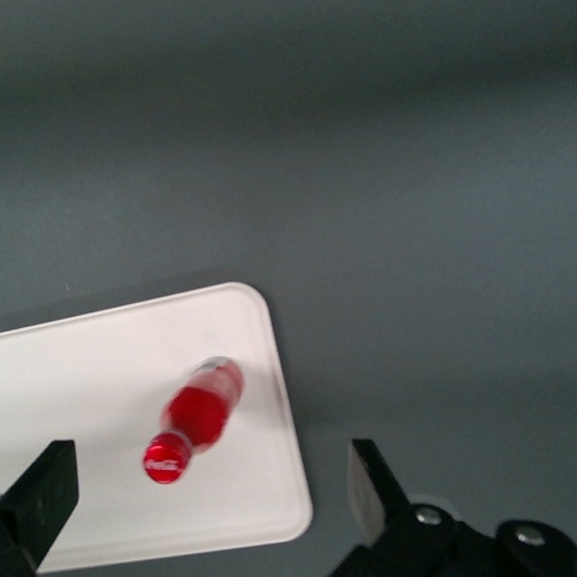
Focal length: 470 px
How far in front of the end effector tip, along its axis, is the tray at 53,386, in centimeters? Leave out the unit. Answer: 29.8
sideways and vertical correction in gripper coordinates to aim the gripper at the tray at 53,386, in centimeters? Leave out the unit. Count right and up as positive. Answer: [-17.6, -8.3]
